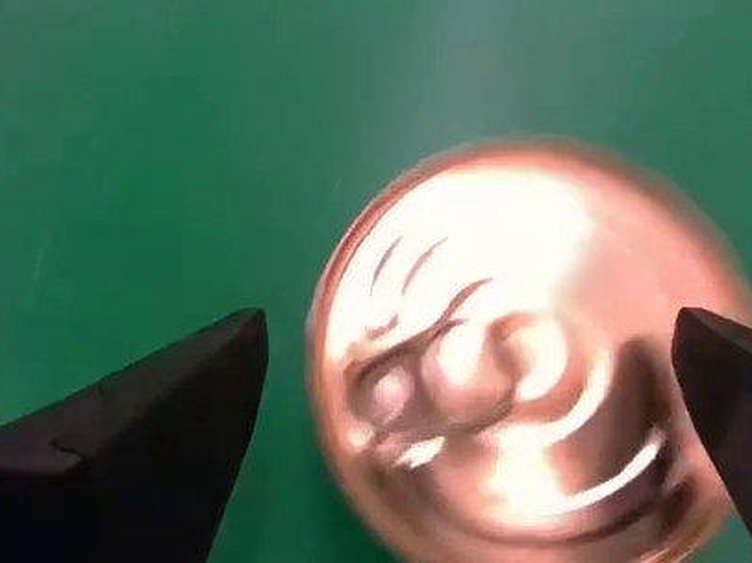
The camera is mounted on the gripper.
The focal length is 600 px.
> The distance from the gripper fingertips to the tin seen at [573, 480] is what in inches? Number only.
1.1
